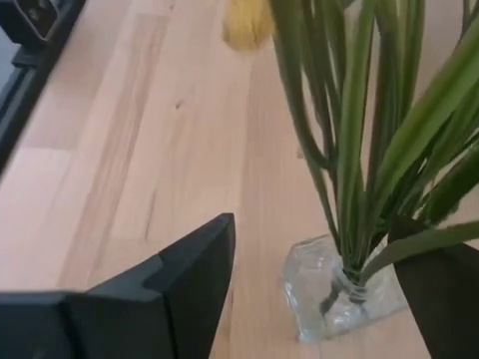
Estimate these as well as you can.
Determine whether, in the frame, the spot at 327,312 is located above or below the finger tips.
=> below
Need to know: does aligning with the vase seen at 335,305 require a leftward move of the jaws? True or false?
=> false
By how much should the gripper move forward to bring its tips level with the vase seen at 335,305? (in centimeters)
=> 8.0 centimeters
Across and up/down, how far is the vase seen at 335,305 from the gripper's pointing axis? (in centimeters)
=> right 2.8 centimeters, down 10.2 centimeters
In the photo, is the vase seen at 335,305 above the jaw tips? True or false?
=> false
